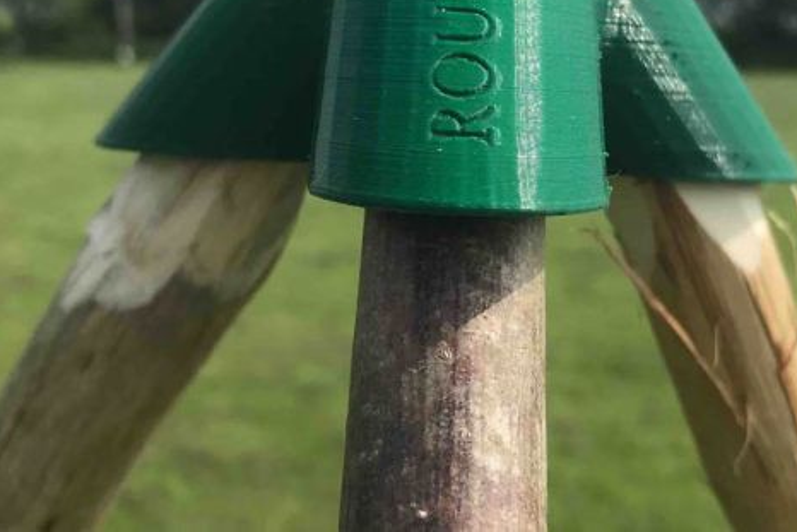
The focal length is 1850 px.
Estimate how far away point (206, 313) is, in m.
0.379
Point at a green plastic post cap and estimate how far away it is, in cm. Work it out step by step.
Location: (459, 16)
Edge pixels: (202, 5), (710, 31)
Apparent size = √((710 − 202)² + (31 − 5)²) = 509 px
Physical size ≈ 9.5 cm
Depth = focal length × physical size ÷ apparent size = 1850 × 9.5 ÷ 509 = 34.5 cm
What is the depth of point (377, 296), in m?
0.331
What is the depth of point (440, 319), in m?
0.322
